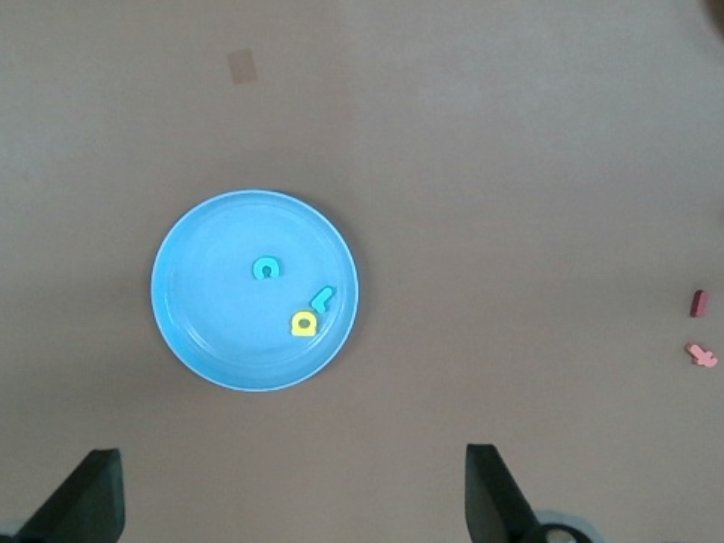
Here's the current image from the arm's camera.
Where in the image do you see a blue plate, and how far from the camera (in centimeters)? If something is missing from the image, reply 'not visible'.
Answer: 201,308, 57.5 centimetres
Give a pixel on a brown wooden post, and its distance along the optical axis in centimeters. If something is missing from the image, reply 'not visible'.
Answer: not visible
